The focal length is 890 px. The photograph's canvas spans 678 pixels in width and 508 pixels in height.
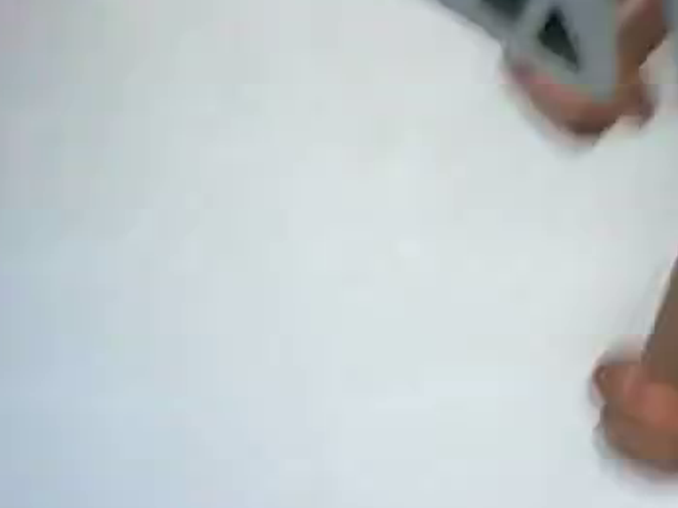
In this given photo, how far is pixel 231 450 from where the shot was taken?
0.681 ft

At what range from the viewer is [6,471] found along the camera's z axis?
20.1cm

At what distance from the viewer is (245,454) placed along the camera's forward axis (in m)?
0.207

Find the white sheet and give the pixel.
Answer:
[141, 391]

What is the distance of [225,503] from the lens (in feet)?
0.662

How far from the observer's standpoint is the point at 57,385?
0.211m

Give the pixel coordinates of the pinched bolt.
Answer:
(581, 116)
